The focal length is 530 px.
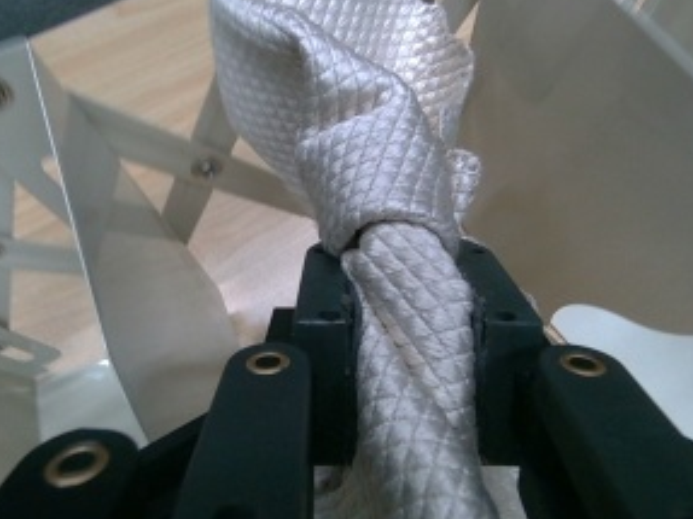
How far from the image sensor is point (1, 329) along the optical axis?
17.7 centimetres

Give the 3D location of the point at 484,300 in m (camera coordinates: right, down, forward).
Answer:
(0.022, 0.006, 0.083)

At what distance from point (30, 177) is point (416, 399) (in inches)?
4.10

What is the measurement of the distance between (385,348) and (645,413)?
0.118 feet

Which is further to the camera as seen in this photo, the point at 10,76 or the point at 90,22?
the point at 90,22

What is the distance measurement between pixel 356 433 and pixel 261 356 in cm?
1.9

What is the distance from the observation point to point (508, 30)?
13.1cm

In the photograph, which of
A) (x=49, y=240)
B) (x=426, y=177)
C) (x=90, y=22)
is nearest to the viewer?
(x=426, y=177)

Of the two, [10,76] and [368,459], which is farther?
[10,76]

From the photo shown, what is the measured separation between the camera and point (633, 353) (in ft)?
0.726

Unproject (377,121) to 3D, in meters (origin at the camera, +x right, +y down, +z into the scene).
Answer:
(0.006, -0.027, 0.102)

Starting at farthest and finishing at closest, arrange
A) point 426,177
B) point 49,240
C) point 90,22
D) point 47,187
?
point 90,22 > point 49,240 > point 47,187 > point 426,177

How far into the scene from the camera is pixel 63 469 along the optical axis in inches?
2.26

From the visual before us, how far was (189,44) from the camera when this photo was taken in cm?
29.5

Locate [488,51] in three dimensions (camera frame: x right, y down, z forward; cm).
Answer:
(4.1, -6.0, 15.1)

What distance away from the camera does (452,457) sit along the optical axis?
2.74 inches

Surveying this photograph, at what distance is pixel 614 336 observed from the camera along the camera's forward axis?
0.224 m

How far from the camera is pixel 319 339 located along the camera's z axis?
0.078 metres

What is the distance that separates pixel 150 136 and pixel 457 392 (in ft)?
0.316

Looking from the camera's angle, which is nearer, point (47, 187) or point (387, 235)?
point (387, 235)

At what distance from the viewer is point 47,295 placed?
241 mm

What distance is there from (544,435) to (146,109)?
0.882 ft

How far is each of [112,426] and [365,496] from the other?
0.179 m
